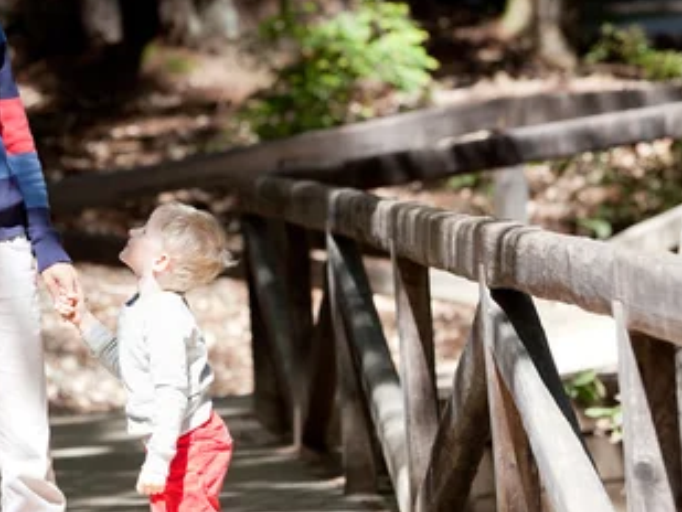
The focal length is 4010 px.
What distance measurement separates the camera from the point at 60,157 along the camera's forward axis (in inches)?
1103

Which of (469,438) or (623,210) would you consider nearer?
(469,438)

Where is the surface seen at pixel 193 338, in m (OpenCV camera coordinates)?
(-0.34, 0.19, 9.09)

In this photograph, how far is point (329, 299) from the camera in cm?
1364

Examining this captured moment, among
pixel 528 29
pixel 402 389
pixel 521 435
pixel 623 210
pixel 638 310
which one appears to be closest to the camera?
pixel 638 310

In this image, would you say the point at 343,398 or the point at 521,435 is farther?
the point at 343,398

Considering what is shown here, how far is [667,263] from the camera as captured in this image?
757 centimetres

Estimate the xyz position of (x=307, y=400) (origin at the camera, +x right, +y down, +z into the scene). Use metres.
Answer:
(-0.12, 0.53, 14.75)

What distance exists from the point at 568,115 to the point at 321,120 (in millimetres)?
2566

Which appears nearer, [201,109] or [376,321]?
[376,321]

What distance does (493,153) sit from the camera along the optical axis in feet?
63.0

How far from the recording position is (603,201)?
25832mm

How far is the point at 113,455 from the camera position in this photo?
51.0ft

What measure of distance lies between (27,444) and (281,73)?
56.4 ft

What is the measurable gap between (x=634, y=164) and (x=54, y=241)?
59.8 ft

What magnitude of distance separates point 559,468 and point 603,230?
16.0m

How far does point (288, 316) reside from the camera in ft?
51.0

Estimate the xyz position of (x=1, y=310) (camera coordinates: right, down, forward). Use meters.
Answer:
(-0.77, 0.12, 9.06)

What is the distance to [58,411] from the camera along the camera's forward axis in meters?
19.9

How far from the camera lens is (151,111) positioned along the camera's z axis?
2983 centimetres

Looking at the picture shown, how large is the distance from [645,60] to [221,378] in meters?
12.5

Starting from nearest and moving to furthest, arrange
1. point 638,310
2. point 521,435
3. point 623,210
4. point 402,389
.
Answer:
1. point 638,310
2. point 521,435
3. point 402,389
4. point 623,210

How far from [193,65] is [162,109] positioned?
4.27ft
